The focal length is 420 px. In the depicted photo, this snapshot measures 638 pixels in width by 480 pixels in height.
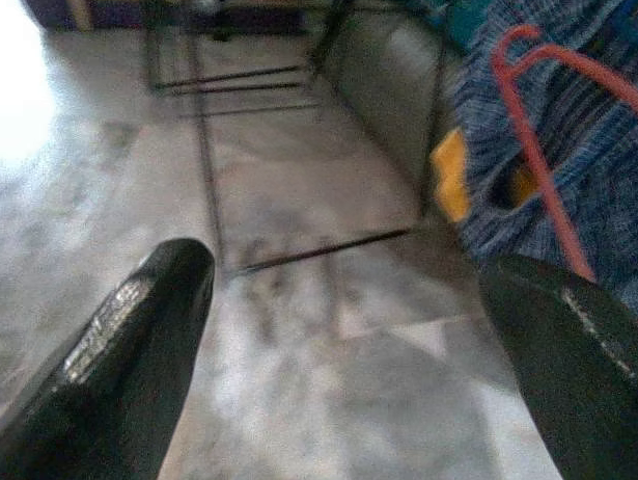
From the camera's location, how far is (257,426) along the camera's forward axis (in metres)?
0.777

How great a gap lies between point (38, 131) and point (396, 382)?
115.1cm

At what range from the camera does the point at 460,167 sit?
0.677 m

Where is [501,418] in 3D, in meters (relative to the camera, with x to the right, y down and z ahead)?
(0.385, 0.375, 0.879)

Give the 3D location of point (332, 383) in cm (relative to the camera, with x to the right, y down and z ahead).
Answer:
(2.7, 29.2, 85.5)

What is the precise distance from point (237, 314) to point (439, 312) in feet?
1.568

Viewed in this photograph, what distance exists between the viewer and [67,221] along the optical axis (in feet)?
3.257

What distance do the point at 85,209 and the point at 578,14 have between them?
1.035 meters

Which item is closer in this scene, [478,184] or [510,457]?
[478,184]

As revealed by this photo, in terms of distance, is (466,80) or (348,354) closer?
(466,80)

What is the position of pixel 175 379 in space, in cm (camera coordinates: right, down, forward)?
(-2.7, 2.6, 8.0)

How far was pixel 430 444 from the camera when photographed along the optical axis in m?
0.815

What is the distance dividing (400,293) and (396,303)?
3.5cm

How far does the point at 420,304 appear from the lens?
101.9 cm

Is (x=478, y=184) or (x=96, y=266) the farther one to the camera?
(x=96, y=266)

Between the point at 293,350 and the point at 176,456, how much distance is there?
28.5 cm

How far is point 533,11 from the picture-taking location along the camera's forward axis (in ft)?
1.576

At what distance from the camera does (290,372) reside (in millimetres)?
853

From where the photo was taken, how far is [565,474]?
2.83 inches

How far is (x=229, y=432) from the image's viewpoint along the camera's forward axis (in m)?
0.762

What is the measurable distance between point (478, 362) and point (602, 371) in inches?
38.46
